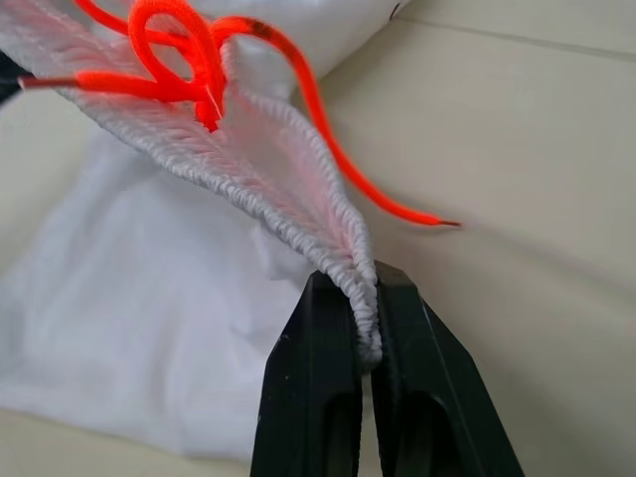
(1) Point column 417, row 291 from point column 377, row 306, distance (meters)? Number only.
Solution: 0.008
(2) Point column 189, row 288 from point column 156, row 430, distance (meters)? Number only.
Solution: 0.058
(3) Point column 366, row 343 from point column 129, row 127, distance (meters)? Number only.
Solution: 0.069
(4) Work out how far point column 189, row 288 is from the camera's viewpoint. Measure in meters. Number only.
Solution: 0.176
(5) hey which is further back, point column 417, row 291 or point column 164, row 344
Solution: point column 164, row 344
